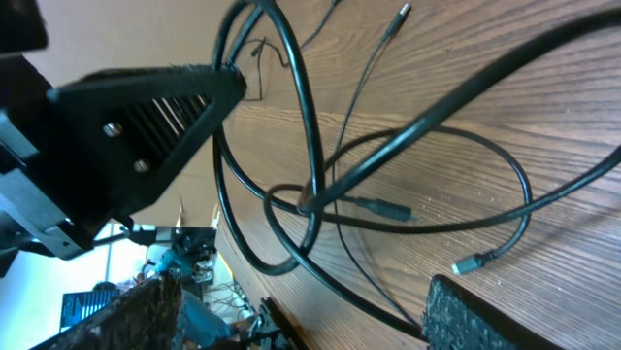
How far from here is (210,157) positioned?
3.042ft

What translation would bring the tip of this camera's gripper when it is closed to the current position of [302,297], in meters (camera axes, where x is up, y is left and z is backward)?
(-0.170, 0.009, -0.426)

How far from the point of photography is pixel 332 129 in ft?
1.63

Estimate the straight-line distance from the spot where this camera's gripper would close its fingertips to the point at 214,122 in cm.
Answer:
10.0

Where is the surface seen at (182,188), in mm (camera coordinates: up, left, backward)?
(-43, 361, -908)

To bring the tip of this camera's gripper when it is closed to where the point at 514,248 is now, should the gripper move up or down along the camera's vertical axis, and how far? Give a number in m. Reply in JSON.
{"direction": "down", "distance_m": 0.027}

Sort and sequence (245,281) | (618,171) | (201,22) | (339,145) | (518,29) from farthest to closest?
1. (201,22)
2. (245,281)
3. (339,145)
4. (518,29)
5. (618,171)

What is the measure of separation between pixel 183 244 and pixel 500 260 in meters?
3.93

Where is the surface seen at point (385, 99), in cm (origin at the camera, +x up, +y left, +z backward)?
(9.4, -9.9, -40.2)

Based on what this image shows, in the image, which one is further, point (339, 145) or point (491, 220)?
point (339, 145)

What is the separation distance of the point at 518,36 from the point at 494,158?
0.11m

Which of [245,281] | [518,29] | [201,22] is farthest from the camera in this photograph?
[201,22]

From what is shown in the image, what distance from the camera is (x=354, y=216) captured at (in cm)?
43.0

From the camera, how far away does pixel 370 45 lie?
0.44 meters

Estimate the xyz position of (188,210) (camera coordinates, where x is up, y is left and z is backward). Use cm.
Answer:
(-11.0, 35.2, -92.9)

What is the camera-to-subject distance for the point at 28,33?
146 millimetres

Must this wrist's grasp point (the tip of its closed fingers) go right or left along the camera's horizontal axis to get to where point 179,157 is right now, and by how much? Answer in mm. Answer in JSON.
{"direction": "left", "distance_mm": 65}

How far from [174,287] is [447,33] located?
1.171ft

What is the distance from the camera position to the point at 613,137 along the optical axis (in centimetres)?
21.3

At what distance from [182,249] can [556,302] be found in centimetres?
399.1

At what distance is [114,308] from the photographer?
0.07 metres

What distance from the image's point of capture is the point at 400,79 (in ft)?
1.26

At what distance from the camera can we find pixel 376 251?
388 mm

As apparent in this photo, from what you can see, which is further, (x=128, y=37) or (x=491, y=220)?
(x=128, y=37)

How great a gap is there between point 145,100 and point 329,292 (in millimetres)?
391

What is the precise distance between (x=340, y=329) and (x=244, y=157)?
0.51 m

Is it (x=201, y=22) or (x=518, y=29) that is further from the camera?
(x=201, y=22)
